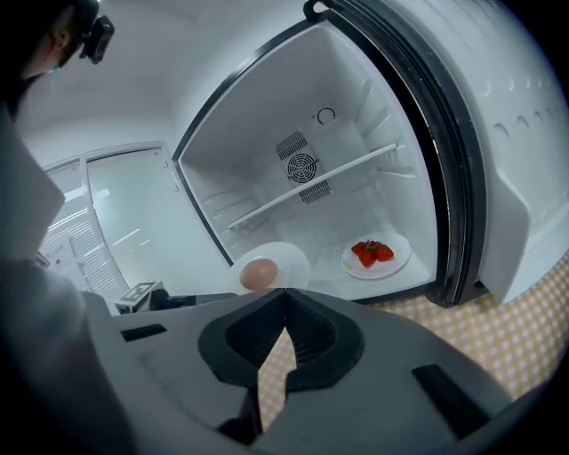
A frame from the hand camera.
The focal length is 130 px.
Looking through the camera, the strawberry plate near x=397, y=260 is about twenty-one centimetres away.
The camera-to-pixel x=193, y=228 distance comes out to one hundred thirty-four centimetres.
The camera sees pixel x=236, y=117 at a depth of twenty-one centimetres.
